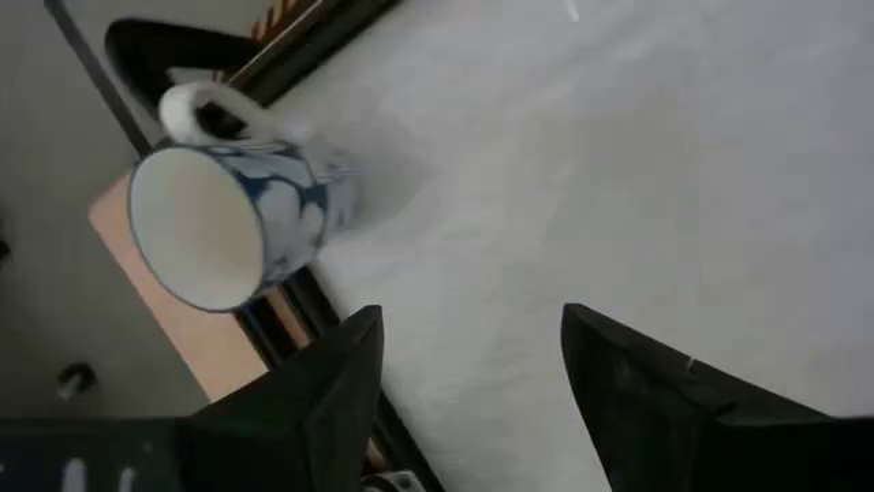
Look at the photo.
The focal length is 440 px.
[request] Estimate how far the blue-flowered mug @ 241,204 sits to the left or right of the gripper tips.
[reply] 3.8in left
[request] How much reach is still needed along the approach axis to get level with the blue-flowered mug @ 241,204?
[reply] 3.5in
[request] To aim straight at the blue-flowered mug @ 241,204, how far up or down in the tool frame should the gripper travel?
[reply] 0.4in up
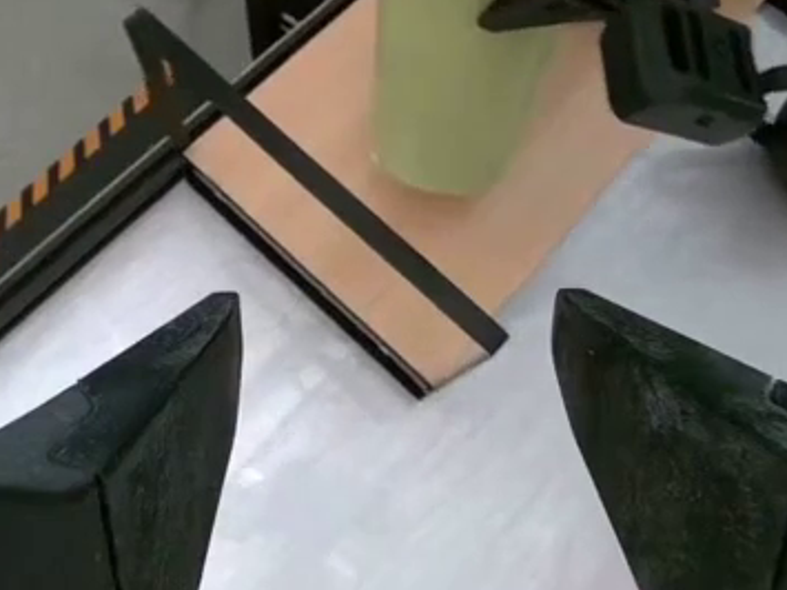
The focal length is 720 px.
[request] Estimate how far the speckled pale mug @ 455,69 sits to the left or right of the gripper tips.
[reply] 1.8in right
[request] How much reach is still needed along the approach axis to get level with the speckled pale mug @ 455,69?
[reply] 9.7in
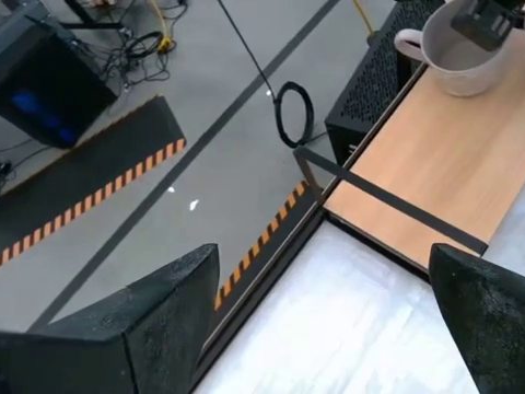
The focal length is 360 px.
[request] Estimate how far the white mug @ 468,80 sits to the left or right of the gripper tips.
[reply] 8.5in right
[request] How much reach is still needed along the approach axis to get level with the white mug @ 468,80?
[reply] 15.3in
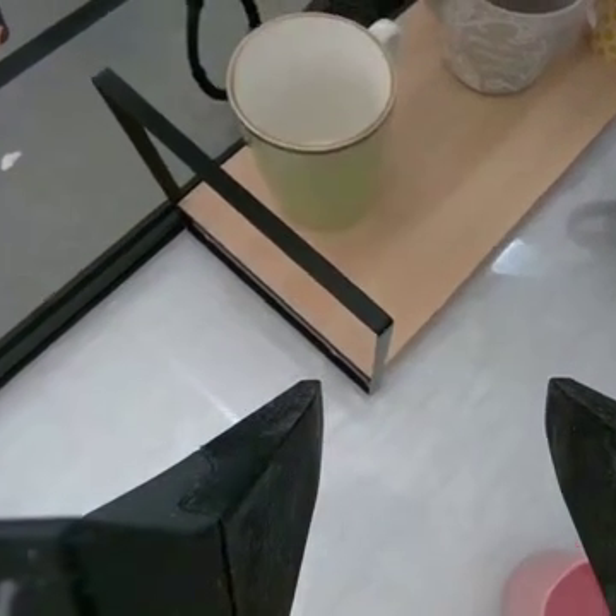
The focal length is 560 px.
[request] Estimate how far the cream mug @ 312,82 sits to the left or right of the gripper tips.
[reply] 2.2in left
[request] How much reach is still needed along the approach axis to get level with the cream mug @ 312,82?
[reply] 10.0in
